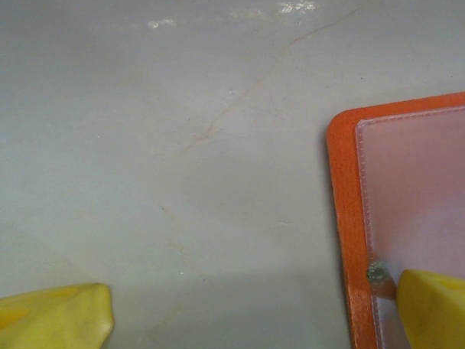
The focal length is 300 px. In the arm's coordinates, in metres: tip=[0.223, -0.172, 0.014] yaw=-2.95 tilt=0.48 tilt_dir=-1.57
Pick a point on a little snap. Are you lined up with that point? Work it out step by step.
Little snap: pixel (376, 273)
Going straight down, the gripper lands at: (250, 286)
Gap right in the picture: about 0.040 m
Gap up in the picture: about 0.003 m
Picture right, in the arm's axes = (cos(yaw), sin(yaw)) = (cos(-2.95), sin(-2.95)) = (-0.982, -0.190)
Picture up, in the arm's axes = (-sin(yaw), cos(yaw)) = (0.190, -0.982)
Move = gap right * picture right + gap up * picture up = 0.040 * (-0.982, -0.190) + 0.003 * (0.190, -0.982) = (-0.039, -0.011) m
New position = tip + move = (0.223, -0.172) + (-0.039, -0.011) = (0.184, -0.183) m
Distance to move = sqrt((-0.039)^2 + (-0.011)^2) = 0.041 m
Lined up (within 0.02 m)? 0.041 >= 0.02, so no
